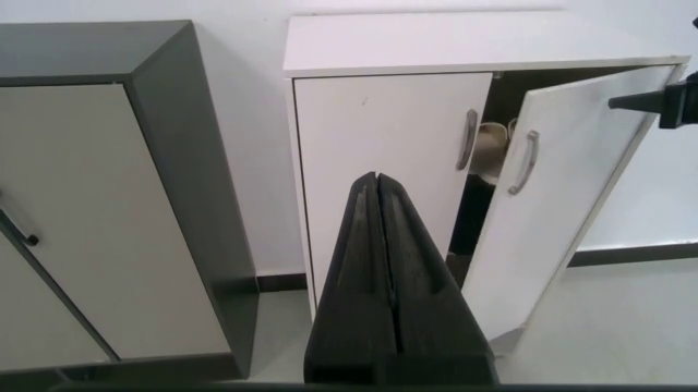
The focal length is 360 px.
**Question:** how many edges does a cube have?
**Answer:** A cube has 12 edges.

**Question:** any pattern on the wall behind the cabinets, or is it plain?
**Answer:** Plain white, no pattern

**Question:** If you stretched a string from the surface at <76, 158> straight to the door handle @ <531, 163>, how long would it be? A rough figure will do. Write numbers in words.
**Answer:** twenty-three inches

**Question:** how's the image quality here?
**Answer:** The room is evenly lit and clear enough to make things out, though the picture is a bit soft.

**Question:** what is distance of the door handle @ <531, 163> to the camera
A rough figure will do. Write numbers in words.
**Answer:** nineteen inches

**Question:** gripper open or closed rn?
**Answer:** It looks closed, with the two black fingers pressed together.

